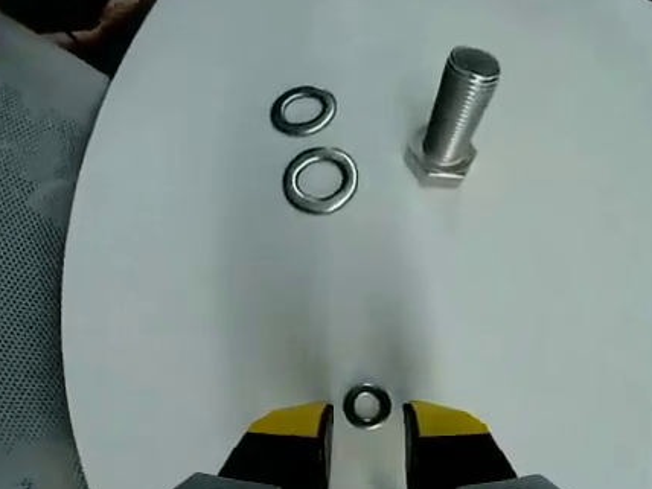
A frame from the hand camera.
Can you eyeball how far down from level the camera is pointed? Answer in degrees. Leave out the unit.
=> 71
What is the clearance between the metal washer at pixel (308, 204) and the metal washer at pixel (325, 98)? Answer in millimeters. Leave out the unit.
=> 10
